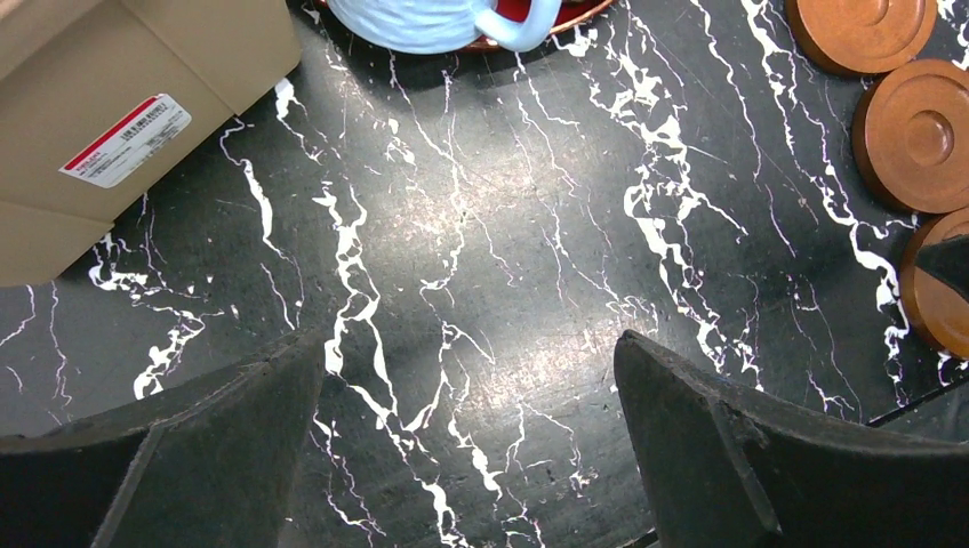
the stray wooden coaster seen at (937, 308) side-to-side offset - right by 325 mm
the stray wooden coaster seen at (937, 308) range from camera - 341 mm
